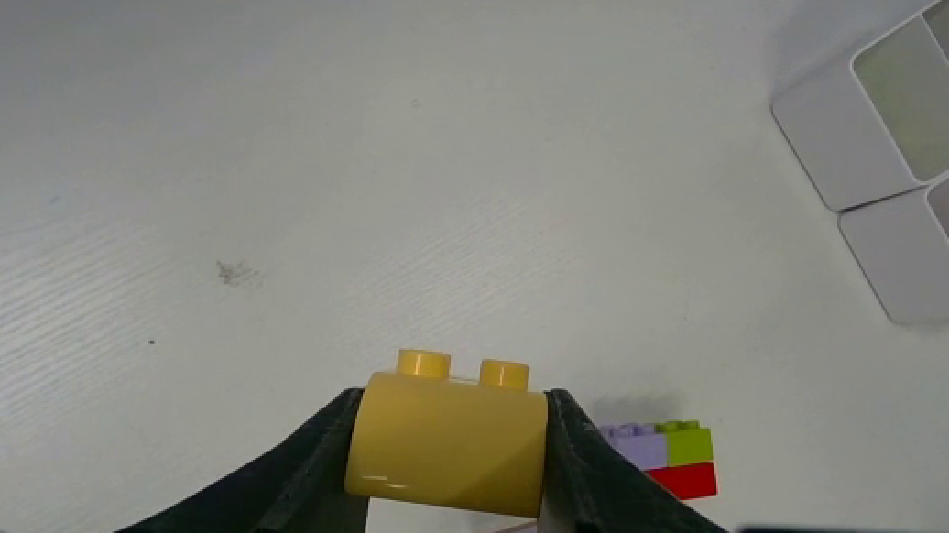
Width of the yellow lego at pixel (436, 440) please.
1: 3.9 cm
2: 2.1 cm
2: 2.1 cm
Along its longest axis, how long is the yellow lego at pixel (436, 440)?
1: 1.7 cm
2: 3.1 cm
2: 3.1 cm
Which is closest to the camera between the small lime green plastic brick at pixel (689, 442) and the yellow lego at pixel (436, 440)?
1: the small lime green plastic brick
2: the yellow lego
2: the yellow lego
